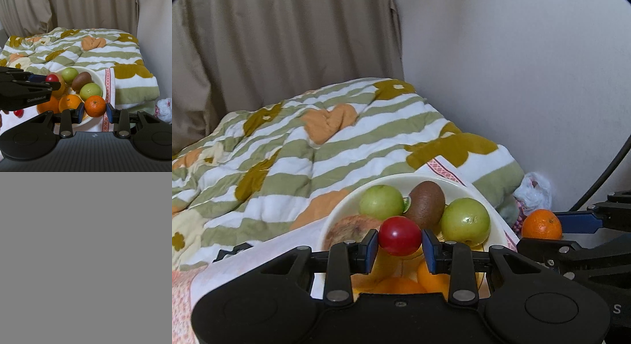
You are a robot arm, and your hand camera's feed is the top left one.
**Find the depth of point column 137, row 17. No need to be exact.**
84 centimeters.

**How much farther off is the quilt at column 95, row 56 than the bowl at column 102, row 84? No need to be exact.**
45 centimeters.

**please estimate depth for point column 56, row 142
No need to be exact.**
5 centimeters.

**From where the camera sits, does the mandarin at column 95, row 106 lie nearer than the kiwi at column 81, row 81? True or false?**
True.

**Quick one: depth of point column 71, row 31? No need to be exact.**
109 centimeters.

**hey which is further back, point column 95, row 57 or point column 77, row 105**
Point column 95, row 57.

